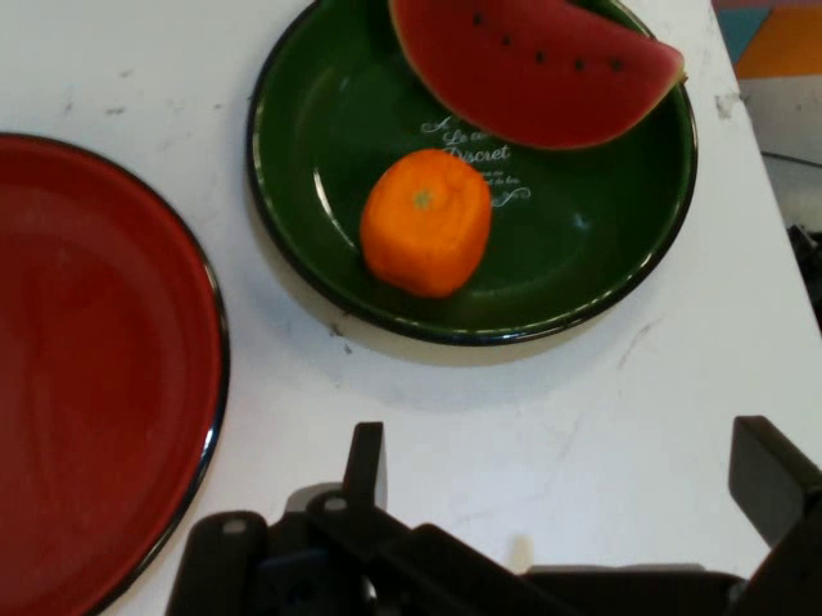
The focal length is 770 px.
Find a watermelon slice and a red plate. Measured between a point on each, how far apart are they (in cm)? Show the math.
Watermelon slice: pixel (534, 72), depth ≈ 37.7 cm
Red plate: pixel (91, 359), depth ≈ 36.6 cm
Gap in the image plane ≈ 25.1 cm
Depth gap = 37.7 - 36.6 = 1.1 cm
Distance = √(gap in the image plane² + depth gap²) = √(25.1² + 1.1²) = 25.1 cm
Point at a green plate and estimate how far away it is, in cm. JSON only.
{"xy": [578, 244], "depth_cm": 39.7}
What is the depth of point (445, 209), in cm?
34.9
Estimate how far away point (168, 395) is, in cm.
36.0
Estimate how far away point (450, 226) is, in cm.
34.8
